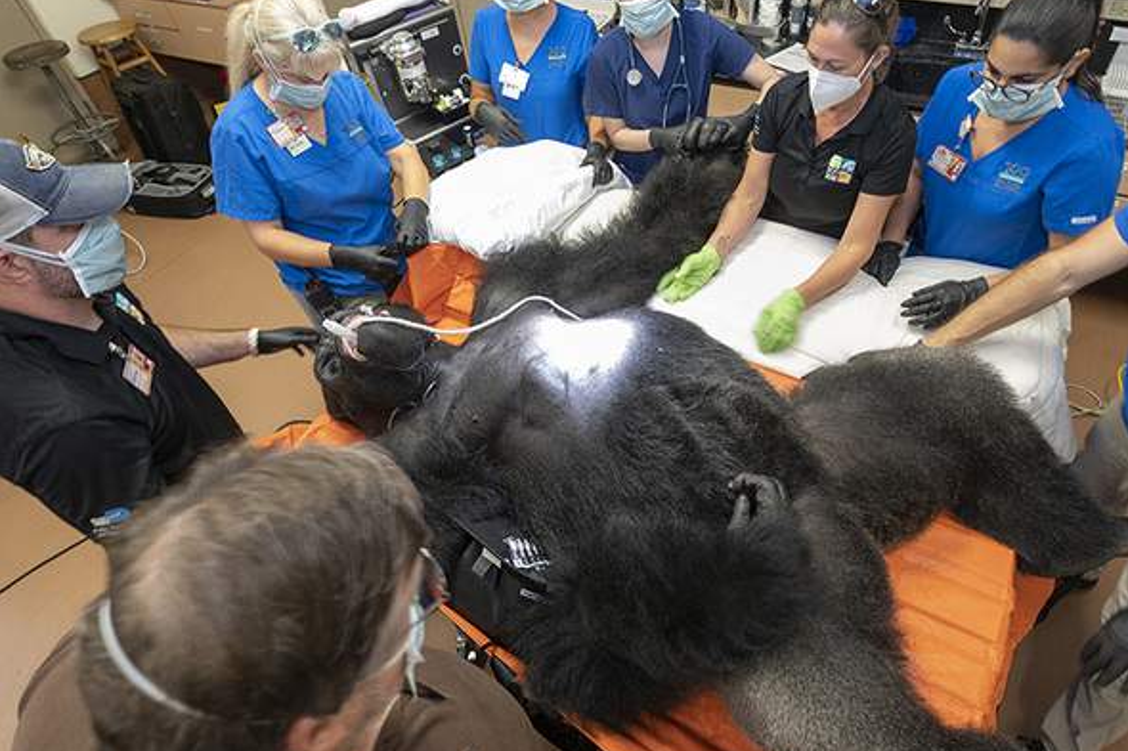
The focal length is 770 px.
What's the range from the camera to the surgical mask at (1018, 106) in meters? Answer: 1.24
